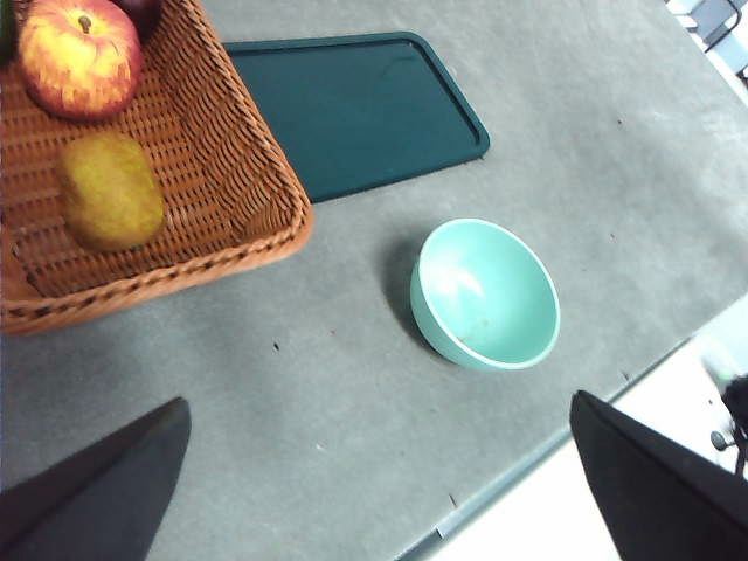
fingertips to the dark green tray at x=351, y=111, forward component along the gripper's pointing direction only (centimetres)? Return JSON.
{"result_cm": 40.8}
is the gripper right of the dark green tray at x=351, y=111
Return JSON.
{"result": true}
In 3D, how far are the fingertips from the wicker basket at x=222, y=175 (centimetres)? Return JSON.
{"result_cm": 29.9}
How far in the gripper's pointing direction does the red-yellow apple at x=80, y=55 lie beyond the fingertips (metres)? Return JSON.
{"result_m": 0.234}
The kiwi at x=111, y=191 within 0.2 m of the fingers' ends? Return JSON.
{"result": false}
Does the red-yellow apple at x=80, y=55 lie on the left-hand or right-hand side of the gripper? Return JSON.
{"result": "left"}
